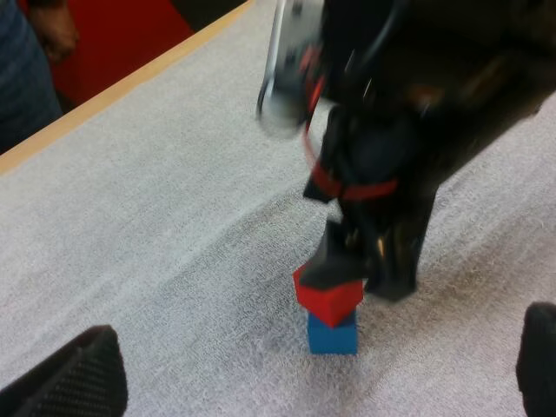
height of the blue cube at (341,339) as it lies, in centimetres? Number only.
4.0

